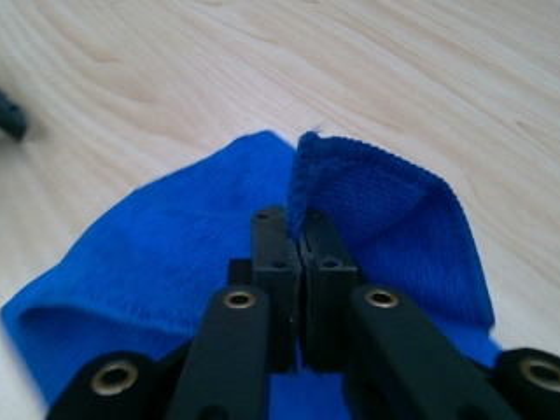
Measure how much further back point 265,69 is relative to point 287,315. 17.7cm
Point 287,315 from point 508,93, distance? 25.0cm
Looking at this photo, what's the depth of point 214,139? 21.7cm
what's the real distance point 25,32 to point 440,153 29.5cm
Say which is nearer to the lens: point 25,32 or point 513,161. point 513,161
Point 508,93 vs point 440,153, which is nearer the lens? point 440,153
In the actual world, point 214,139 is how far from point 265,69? 7.2cm
